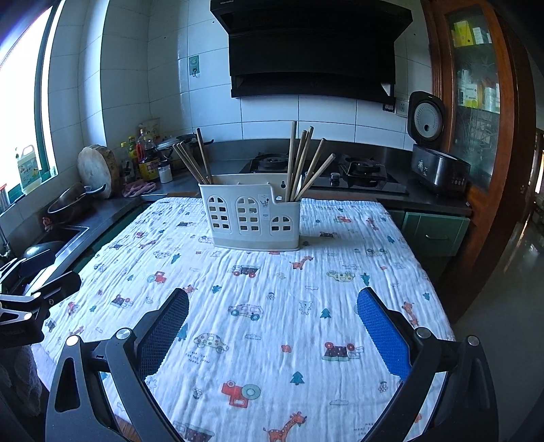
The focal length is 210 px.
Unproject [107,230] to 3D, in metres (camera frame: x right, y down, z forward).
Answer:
(-0.656, -0.004, 0.648)

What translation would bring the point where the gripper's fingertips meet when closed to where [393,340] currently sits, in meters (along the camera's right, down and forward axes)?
(0.049, 0.008, -0.063)

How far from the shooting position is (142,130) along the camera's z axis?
0.839 m

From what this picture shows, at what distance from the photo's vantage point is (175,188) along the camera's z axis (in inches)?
33.57

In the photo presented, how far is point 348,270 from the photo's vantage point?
0.367 meters

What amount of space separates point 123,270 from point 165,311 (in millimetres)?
411

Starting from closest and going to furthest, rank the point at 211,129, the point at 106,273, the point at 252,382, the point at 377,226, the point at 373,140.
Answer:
1. the point at 252,382
2. the point at 106,273
3. the point at 377,226
4. the point at 373,140
5. the point at 211,129

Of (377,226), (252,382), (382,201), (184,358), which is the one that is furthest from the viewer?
(382,201)

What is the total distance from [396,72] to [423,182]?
683 mm

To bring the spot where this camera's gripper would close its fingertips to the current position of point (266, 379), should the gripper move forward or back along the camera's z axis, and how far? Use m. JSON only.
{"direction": "forward", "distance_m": 0.079}

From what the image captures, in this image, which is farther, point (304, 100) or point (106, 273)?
point (304, 100)

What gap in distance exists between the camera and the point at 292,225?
402mm

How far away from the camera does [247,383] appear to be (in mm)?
204

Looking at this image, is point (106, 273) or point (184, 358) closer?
point (184, 358)

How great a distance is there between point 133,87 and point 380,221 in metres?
1.495

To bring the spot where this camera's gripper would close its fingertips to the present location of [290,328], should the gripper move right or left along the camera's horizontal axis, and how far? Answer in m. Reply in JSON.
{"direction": "right", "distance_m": 0.026}

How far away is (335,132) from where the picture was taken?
1.067 metres

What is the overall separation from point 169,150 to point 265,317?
1072 mm

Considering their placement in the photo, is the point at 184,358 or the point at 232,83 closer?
the point at 184,358

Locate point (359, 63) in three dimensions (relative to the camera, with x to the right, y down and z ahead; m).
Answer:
(0.454, -0.869, 0.745)

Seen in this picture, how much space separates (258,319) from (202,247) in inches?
9.10

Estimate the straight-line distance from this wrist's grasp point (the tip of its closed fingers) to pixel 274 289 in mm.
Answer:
218

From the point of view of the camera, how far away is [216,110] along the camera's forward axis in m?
1.074

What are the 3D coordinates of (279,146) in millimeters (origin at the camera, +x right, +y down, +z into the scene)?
(45, -490, 1141)

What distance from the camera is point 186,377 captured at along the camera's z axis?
20.4cm

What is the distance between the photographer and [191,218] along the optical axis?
1.872 ft

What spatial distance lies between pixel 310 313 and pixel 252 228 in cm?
19.8
